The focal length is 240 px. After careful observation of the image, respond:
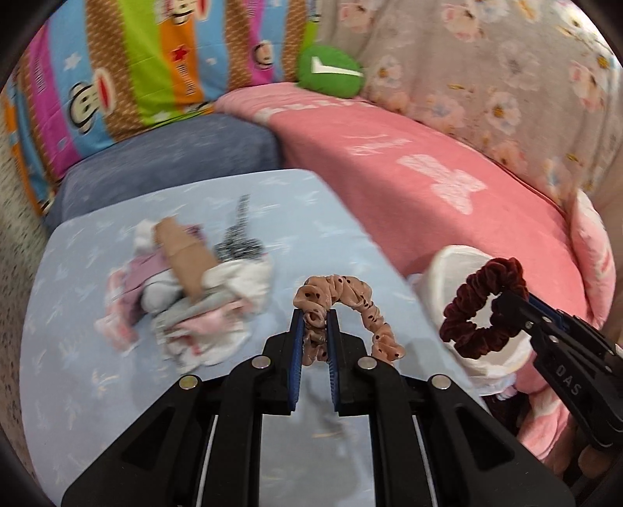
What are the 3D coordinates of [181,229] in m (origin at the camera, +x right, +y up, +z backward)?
(-0.165, 0.032, -0.257)

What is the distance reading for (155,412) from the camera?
45 millimetres

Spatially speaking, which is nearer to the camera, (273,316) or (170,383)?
(170,383)

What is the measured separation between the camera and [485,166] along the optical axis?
680 mm

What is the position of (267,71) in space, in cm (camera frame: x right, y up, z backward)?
(-22.5, 83.8, -84.1)

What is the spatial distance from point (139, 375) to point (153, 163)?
536 millimetres

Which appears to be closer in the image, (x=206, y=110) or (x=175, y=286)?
(x=175, y=286)

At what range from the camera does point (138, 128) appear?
603mm

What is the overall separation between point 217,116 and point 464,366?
1.047 meters

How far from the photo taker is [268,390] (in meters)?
0.065

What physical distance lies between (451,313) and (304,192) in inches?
13.90

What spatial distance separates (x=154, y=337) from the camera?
22.2 cm

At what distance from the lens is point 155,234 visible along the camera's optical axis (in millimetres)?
239

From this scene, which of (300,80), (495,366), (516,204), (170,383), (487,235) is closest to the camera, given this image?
(170,383)

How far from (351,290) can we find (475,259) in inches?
14.83

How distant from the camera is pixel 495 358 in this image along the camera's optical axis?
0.944 ft

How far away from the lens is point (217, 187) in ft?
1.408
